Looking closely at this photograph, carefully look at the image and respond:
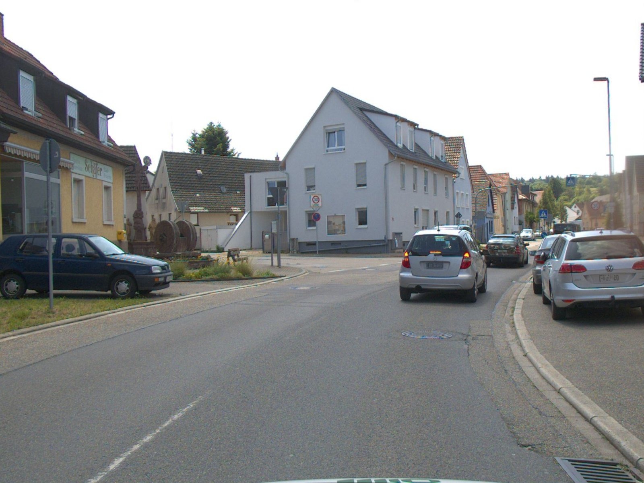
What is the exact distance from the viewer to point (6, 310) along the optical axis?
12.6 meters

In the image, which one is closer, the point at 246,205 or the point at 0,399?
the point at 0,399

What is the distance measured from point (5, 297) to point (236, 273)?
742 cm

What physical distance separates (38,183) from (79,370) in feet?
68.4

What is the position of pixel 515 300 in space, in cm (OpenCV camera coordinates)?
(451, 131, 1497)

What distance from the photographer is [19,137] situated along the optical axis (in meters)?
21.8

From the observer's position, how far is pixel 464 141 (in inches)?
2472

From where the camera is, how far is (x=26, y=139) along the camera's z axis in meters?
22.3

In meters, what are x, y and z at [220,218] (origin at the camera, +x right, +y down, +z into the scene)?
(-10.22, -2.22, 66.29)

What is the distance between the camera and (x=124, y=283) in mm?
14791

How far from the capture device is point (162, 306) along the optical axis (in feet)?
45.0

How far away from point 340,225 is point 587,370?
39773mm

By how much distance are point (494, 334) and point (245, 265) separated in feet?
41.3

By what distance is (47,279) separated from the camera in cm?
1490

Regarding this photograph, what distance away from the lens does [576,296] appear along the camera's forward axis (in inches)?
407

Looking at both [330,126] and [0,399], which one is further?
[330,126]

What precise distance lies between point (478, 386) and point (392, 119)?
41.1 metres

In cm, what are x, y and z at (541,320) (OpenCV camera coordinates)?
(375, 130, 1095)

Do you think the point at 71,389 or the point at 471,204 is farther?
the point at 471,204

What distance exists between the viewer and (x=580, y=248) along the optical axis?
1056cm

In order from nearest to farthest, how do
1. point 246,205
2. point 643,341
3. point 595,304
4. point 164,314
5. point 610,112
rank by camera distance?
point 643,341, point 595,304, point 164,314, point 610,112, point 246,205

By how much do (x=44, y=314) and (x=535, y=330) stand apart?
8.39 m

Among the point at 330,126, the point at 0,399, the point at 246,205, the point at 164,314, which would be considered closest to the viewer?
the point at 0,399
